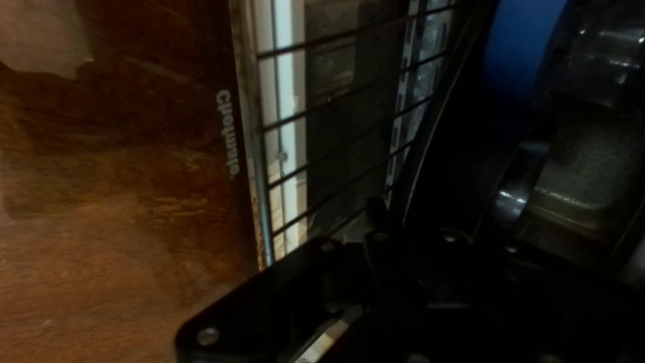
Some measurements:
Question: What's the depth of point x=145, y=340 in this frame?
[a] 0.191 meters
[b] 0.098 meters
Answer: a

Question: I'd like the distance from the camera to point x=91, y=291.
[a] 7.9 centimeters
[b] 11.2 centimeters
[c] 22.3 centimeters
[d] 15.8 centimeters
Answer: d

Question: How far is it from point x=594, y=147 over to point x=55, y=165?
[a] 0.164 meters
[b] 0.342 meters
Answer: b

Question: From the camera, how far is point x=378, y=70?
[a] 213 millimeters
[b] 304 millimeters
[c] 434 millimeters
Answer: a

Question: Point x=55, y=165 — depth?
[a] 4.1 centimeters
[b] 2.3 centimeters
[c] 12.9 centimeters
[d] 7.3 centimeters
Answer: c

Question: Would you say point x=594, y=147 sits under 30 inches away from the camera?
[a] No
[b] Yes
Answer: b

